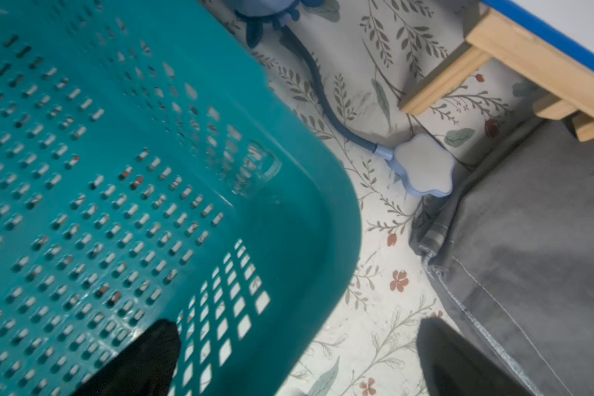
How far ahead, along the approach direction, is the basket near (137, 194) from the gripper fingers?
Approx. 86 millimeters.

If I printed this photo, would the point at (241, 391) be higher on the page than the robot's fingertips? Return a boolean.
False.

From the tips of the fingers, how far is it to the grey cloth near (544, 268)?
It's 197 millimeters.

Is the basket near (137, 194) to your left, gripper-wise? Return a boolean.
True

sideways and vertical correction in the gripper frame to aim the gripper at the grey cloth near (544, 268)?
The gripper should go 178 millimeters to the right and 42 millimeters down.

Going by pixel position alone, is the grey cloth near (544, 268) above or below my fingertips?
The grey cloth near (544, 268) appears above the fingertips in the frame.

